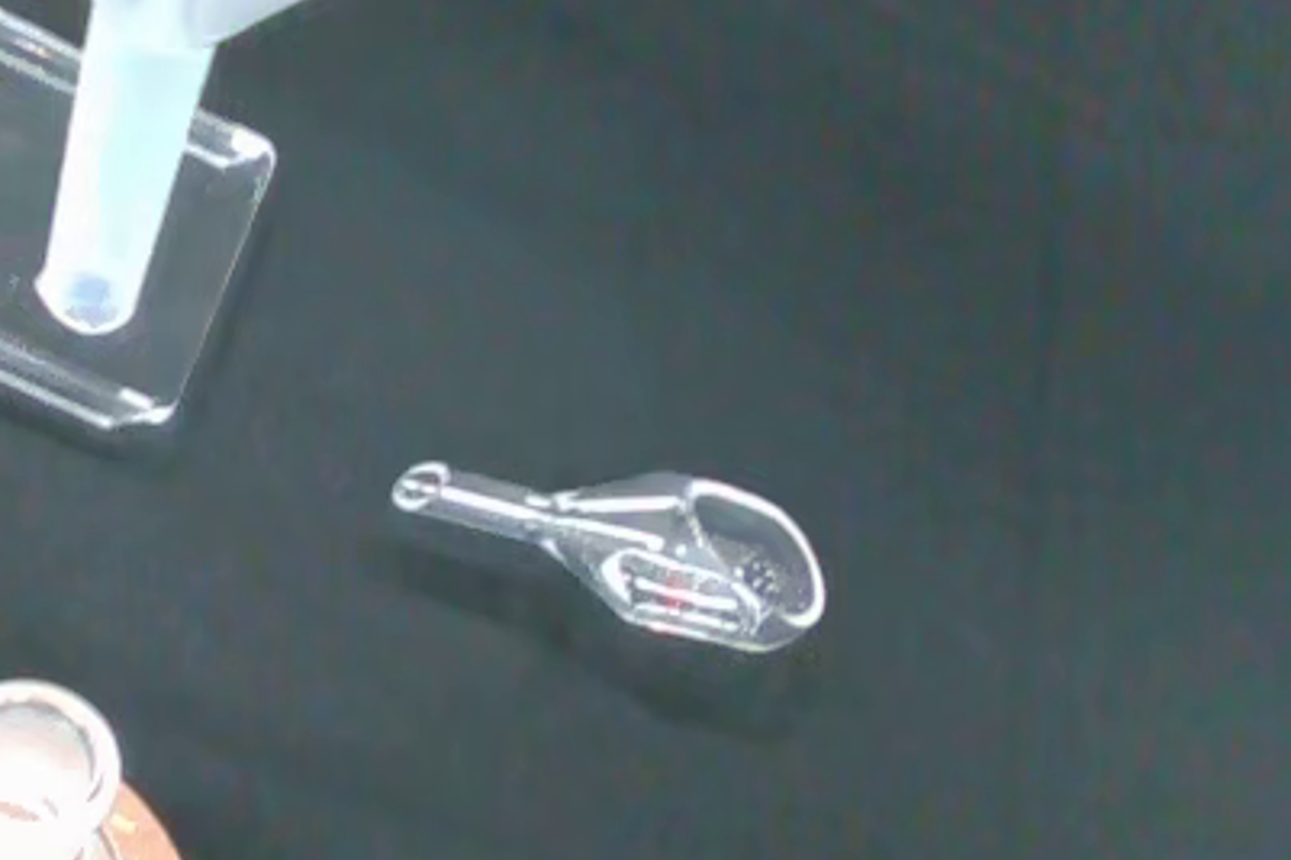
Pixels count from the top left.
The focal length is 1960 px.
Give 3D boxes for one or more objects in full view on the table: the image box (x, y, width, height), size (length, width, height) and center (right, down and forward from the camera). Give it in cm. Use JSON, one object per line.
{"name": "clear glass weighing funnel", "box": [393, 461, 431, 193], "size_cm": [10.6, 3.2, 2.1], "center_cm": [-0.7, 2.7, 46.2]}

